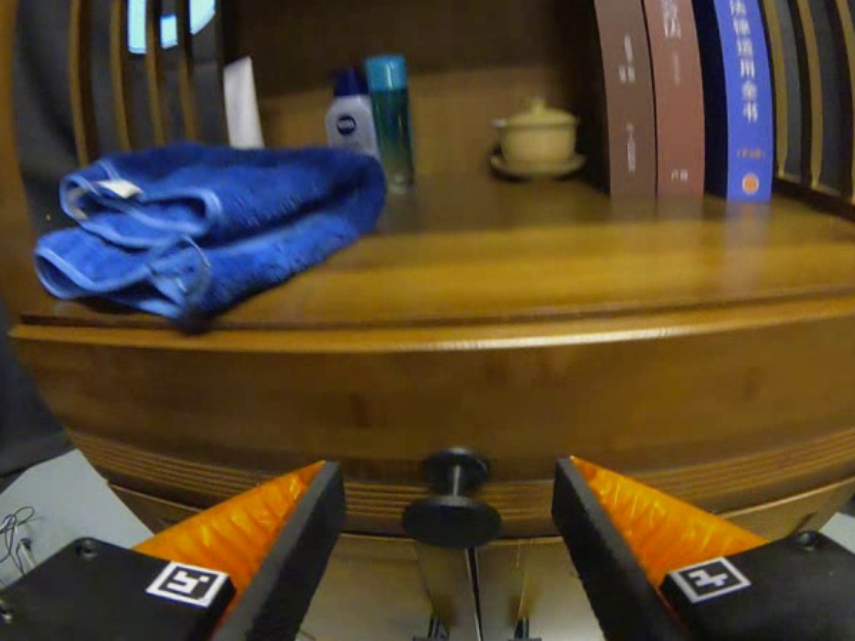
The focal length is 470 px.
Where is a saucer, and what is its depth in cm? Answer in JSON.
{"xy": [532, 172], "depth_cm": 38.7}
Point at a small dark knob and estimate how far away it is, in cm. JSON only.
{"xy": [456, 472], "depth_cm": 16.1}
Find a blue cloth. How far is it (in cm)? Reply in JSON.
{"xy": [208, 218], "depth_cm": 18.7}
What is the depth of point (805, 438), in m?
0.155
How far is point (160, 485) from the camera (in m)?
0.207
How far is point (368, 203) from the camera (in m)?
0.292
